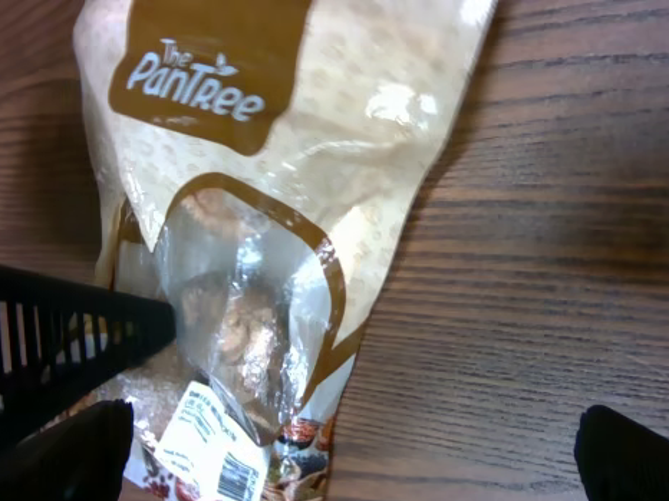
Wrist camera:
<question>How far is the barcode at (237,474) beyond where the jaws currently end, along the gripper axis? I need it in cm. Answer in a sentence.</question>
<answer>Measured along the approach axis, the fingertips are short of the barcode at (237,474) by 5.5cm.</answer>
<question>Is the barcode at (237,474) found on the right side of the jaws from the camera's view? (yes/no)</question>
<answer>No.</answer>
